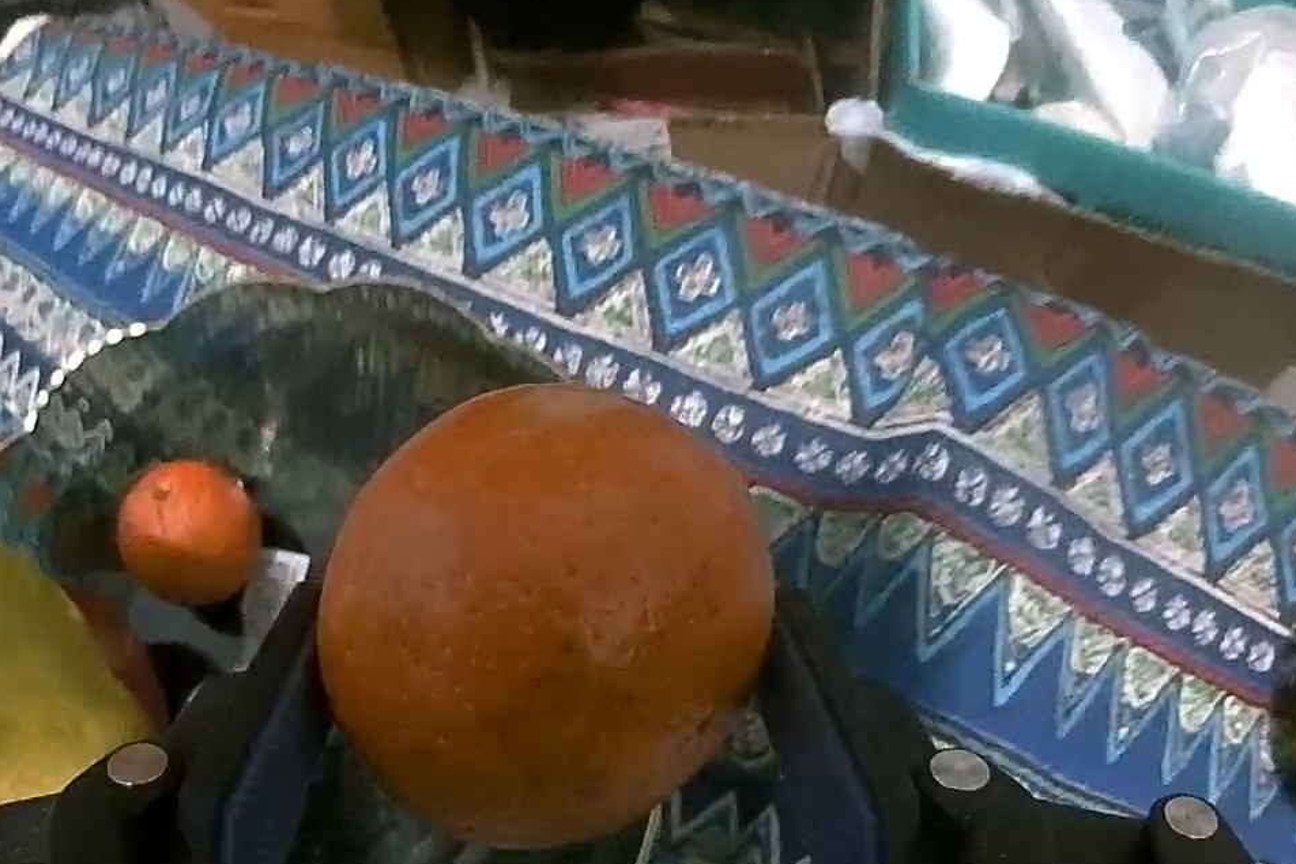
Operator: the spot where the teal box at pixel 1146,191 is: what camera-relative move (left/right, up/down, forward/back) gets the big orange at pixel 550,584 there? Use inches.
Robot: right by 11.0, then up by 4.5, then forward by 8.9
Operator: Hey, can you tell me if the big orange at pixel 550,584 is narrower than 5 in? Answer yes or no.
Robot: Yes
